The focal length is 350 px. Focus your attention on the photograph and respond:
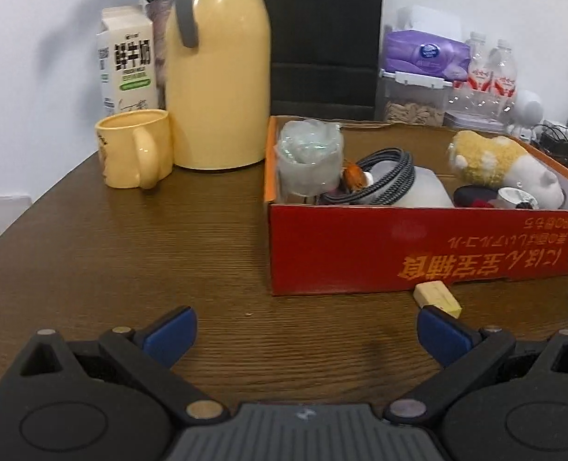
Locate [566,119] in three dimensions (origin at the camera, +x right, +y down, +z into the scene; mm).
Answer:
(682, -271, 603)

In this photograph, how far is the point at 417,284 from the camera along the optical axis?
0.225m

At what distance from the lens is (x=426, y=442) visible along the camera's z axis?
4.8 centimetres

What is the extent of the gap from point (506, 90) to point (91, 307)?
73.6cm

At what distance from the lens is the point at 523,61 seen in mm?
547

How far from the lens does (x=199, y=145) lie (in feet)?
1.334

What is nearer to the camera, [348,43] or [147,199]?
[147,199]

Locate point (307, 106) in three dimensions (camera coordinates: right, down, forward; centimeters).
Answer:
(3.6, -19.6, 52.3)

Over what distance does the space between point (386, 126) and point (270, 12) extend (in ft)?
0.866

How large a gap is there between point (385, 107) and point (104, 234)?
0.454 m

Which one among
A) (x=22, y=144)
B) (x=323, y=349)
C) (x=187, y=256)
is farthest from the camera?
(x=22, y=144)

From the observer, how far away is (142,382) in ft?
0.225

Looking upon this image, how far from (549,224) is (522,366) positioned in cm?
19.1

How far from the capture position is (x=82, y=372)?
0.222 ft

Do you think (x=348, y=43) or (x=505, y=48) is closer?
(x=348, y=43)

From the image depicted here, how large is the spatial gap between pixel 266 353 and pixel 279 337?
14 mm

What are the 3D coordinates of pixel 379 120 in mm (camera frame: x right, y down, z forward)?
(160, -187, 553)

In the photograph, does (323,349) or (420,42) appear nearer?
(323,349)

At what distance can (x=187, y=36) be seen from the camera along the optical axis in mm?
326

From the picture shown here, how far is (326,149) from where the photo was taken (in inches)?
9.95

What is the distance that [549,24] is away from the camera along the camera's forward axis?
1.616 feet

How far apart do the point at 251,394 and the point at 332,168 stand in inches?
6.76

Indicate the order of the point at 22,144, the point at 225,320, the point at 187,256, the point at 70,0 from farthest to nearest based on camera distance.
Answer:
the point at 22,144, the point at 70,0, the point at 187,256, the point at 225,320
